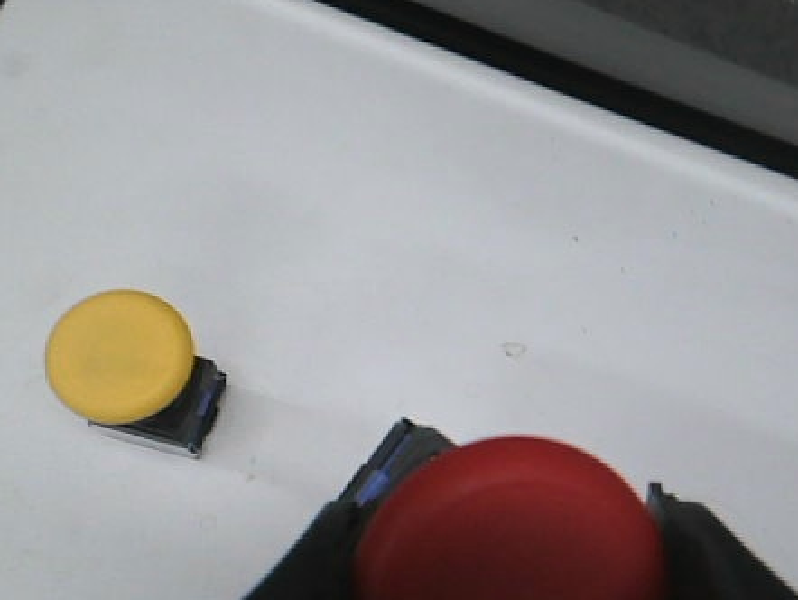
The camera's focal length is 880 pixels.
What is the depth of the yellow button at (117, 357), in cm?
22.9
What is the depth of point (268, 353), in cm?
32.3
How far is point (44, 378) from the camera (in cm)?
30.7
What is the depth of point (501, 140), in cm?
36.4
